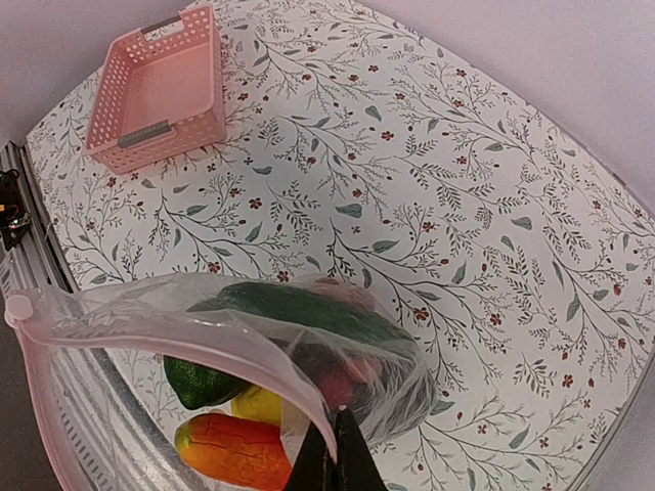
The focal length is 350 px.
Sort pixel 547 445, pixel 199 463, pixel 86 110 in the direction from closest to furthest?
pixel 199 463
pixel 547 445
pixel 86 110

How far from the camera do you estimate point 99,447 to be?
1.090ft

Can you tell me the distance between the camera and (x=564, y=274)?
37.5 centimetres

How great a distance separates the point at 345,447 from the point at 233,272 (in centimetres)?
35.7

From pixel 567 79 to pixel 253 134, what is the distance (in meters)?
0.48

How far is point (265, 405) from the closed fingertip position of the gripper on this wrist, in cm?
14.9

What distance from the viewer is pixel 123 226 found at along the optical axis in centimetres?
44.1

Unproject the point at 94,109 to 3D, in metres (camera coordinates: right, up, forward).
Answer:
(-0.362, 0.206, 0.427)

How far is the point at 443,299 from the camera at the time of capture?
379 millimetres

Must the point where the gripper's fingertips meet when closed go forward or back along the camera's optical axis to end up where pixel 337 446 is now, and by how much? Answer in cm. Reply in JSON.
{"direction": "back", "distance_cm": 2.0}

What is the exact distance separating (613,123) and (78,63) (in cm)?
105.1

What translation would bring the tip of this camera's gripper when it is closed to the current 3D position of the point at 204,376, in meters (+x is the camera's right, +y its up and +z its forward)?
(-0.081, -0.033, 0.108)

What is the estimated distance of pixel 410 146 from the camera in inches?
17.79

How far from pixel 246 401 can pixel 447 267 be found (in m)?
0.27

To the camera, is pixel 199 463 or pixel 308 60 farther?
pixel 308 60

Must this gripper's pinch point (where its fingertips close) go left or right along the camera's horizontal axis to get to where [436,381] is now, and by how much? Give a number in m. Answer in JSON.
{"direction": "right", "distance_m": 0.115}

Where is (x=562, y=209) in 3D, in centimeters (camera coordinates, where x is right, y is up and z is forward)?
(32.1, 4.7, 40.6)

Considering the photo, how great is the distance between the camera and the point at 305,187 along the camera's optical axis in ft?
1.44

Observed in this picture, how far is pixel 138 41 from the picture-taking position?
0.51 m

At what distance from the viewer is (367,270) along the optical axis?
39.7 centimetres

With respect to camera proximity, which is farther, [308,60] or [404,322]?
[308,60]

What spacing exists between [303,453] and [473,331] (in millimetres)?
343

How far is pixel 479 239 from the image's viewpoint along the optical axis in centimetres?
40.0

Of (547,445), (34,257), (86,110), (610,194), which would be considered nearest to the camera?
(547,445)

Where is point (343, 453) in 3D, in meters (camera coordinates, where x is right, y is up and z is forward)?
(0.003, -0.047, 0.069)

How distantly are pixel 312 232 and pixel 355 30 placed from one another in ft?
1.32

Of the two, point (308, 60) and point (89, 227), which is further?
point (308, 60)
